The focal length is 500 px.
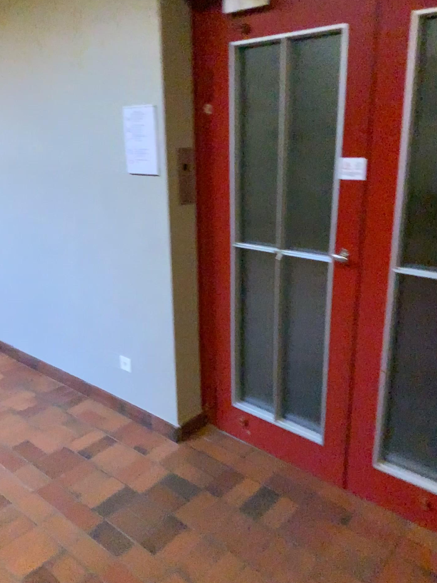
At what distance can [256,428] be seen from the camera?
8.51ft

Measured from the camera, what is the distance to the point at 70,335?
3.15 metres

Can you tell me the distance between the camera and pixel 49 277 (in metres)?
3.13

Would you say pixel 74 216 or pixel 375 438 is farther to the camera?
pixel 74 216

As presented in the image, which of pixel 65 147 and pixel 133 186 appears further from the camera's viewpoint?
pixel 65 147

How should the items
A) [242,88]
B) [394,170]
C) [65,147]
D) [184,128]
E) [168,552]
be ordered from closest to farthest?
[394,170] → [168,552] → [184,128] → [65,147] → [242,88]

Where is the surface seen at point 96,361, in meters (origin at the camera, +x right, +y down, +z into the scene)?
(-0.75, 0.43, 3.03)

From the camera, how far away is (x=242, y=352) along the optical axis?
323 centimetres

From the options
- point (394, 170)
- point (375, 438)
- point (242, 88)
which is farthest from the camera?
point (242, 88)

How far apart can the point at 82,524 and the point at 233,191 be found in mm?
1621

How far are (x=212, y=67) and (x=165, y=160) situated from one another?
1.52 ft

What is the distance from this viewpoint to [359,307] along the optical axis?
2.02m

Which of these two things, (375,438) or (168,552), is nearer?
(168,552)

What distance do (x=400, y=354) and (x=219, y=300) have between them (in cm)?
89

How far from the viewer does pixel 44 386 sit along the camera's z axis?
3.24 metres

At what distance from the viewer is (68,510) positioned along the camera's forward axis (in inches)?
85.9

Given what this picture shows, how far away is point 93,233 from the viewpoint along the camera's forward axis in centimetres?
272

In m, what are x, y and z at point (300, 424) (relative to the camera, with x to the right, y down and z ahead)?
(0.41, 0.66, 2.45)

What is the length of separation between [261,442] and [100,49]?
2.09m

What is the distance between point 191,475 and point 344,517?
725 mm

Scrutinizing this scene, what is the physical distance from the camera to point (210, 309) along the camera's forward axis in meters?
2.60

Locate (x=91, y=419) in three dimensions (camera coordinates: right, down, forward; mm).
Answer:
(-735, 740, 2868)

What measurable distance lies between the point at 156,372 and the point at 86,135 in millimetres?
1297
